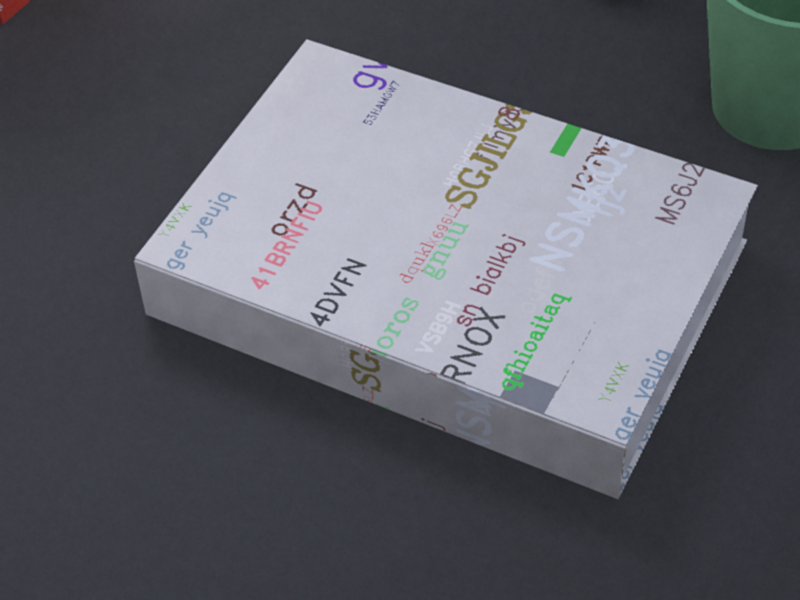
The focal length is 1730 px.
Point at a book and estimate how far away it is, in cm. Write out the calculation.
Position in the image: (452, 261)
Edge pixels: (214, 157), (694, 344)
Apparent size = √((694 - 214)² + (344 - 157)²) = 515 px
Physical size ≈ 21.3 cm
Depth = focal length × physical size / apparent size = 1730 × 21.3 / 515 = 71.6 cm
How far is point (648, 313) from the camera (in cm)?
66.7
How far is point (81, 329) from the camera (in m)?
0.71
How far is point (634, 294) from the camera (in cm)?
67.3
